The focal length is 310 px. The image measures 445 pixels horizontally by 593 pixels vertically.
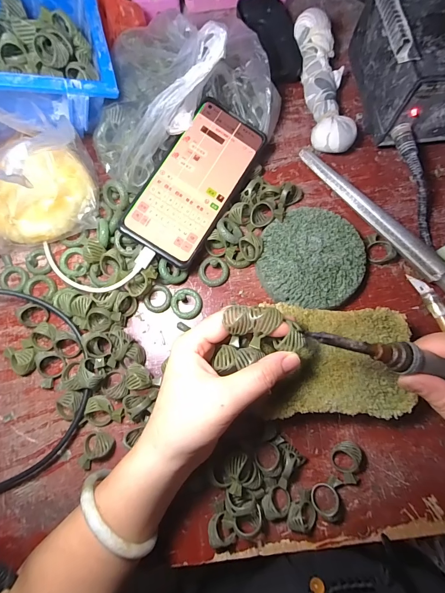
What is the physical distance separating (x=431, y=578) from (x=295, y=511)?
24.9cm

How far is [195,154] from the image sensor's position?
304mm

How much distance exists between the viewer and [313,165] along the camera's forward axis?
339mm

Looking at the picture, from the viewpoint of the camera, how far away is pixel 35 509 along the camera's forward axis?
10.85 inches

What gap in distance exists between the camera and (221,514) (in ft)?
0.88

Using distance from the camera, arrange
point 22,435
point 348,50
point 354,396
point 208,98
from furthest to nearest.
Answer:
point 348,50 > point 208,98 > point 22,435 > point 354,396

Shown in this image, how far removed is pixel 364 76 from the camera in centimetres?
34.5

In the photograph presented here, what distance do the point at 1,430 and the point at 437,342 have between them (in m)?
0.37

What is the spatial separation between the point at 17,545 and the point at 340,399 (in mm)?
303

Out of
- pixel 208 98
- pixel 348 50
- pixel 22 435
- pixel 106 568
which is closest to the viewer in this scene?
pixel 106 568

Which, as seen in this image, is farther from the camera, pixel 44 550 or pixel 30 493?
pixel 30 493

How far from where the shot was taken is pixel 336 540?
0.901 feet

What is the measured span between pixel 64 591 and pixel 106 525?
4.8cm

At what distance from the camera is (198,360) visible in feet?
0.73

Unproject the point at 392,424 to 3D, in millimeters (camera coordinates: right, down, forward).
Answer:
(159, 121, 294)

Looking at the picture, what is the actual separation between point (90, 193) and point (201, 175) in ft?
0.36

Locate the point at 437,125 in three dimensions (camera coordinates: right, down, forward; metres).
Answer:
(0.221, -0.176, 0.323)

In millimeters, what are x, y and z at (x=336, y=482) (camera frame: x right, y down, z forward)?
(101, 165, 277)

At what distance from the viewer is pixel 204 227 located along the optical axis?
30.0 cm

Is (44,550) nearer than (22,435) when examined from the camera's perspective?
Yes

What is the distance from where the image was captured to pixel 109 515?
21.2 cm

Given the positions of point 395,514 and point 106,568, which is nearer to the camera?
point 106,568

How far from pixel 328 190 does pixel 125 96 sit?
0.749 ft
